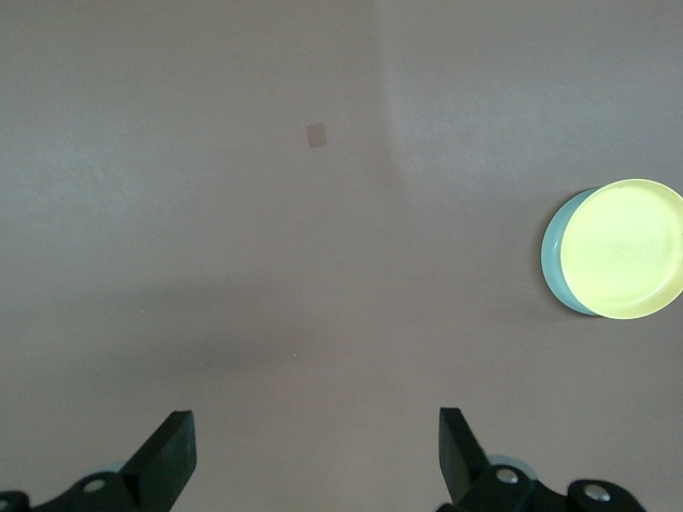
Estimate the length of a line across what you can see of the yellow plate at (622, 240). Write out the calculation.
Physical size ≈ 18.4 cm
Edge pixels: (621, 181), (621, 318)
Apparent size = 318 − 181 = 137 px
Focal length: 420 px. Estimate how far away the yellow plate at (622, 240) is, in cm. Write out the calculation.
Depth = focal length × physical size / apparent size = 420 × 18.4 / 137 = 56.4 cm
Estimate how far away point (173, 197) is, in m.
0.556
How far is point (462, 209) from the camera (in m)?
0.562
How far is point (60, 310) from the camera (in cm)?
57.5
